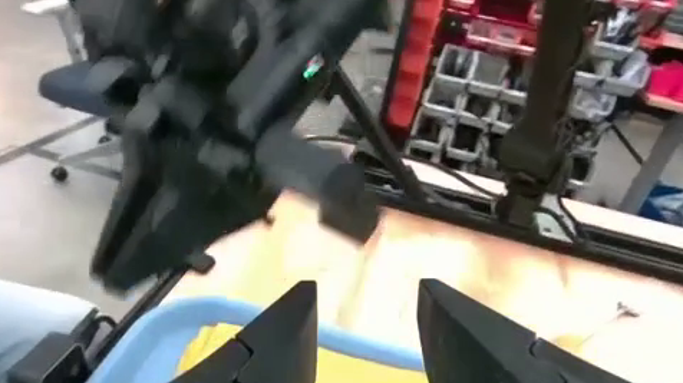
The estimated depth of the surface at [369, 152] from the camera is 74.3 centimetres.
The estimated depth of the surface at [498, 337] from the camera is 7.4 centimetres.
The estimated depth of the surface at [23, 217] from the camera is 176.8 centimetres.
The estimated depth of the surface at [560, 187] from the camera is 62.6 centimetres.
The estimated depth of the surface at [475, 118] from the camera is 222.0 centimetres.
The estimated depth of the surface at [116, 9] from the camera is 17.3 centimetres.
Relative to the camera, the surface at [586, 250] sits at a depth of 63.4 centimetres.
